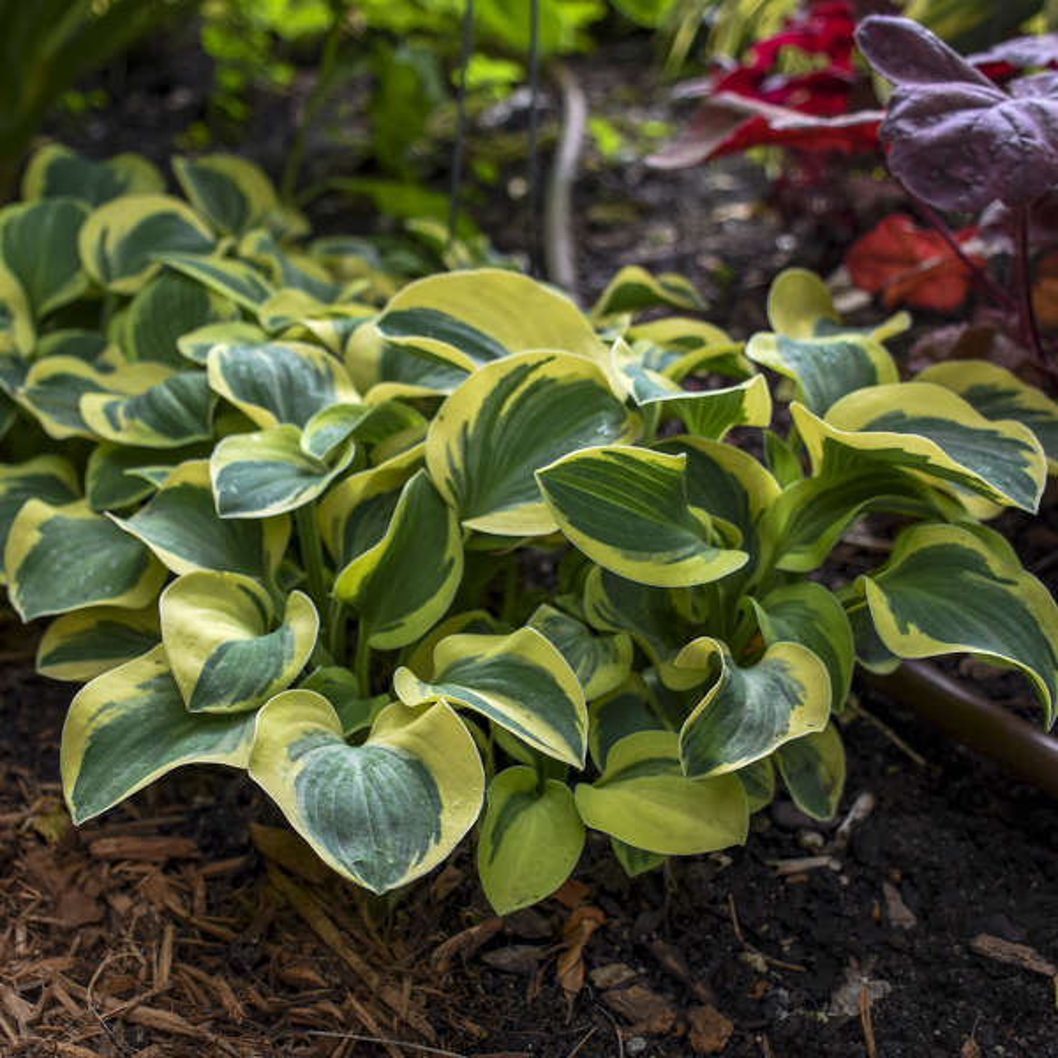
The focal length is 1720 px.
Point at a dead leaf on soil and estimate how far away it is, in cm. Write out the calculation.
Location: (575, 947)
Edge pixels: (566, 997), (588, 905)
Apparent span = √((588 - 566)² + (997 - 905)²) = 95 px
Physical span ≈ 3.2 cm
Depth = focal length × physical span / apparent span = 1720 × 3.2 / 95 = 57.9 cm
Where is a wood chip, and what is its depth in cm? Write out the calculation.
Location: (143, 849)
Edge pixels: (89, 849), (200, 850)
Apparent span = √((200 - 89)² + (850 - 849)²) = 111 px
Physical span ≈ 3.9 cm
Depth = focal length × physical span / apparent span = 1720 × 3.9 / 111 = 60.4 cm
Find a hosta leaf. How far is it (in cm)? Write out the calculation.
Location: (930, 441)
Edge pixels: (792, 409), (1046, 468)
Apparent span = √((1046 - 792)² + (468 - 409)²) = 261 px
Physical span ≈ 8.5 cm
Depth = focal length × physical span / apparent span = 1720 × 8.5 / 261 = 56.0 cm
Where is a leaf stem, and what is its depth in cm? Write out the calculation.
Location: (1025, 286)
Edge pixels: (1018, 208), (1037, 362)
Apparent span = √((1037 - 1018)² + (362 - 208)²) = 155 px
Physical span ≈ 5.8 cm
Depth = focal length × physical span / apparent span = 1720 × 5.8 / 155 = 64.4 cm
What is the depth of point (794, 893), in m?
0.595
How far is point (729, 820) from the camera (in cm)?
54.8
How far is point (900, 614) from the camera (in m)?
0.551
